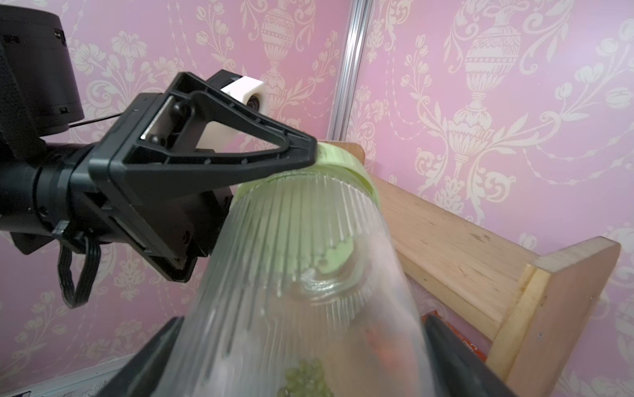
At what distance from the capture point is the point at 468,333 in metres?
0.456

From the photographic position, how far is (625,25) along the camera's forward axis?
0.347 m

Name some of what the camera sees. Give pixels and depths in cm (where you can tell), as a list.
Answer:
- pale green lid [348, 164]: 12.6 cm
- mung beans [306, 389]

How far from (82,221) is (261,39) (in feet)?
1.743

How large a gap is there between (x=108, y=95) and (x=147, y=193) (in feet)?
1.576

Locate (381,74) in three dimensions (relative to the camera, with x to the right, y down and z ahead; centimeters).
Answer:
(15.1, -27.5, 64.5)

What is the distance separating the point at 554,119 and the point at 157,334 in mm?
524

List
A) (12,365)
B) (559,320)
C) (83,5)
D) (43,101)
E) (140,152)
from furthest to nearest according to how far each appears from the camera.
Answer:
1. (12,365)
2. (83,5)
3. (559,320)
4. (43,101)
5. (140,152)

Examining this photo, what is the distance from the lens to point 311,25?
0.616 metres

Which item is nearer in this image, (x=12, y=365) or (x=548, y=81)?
(x=548, y=81)

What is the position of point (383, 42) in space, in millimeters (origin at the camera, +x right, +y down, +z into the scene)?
(154, -341, 633)

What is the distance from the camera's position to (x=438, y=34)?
52.9 centimetres

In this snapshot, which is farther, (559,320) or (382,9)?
(382,9)

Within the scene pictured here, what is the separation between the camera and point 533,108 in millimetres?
427

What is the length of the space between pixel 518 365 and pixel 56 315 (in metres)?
0.732

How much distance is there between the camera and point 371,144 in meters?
0.685

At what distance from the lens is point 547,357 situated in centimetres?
27.6

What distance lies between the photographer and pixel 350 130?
0.738 m
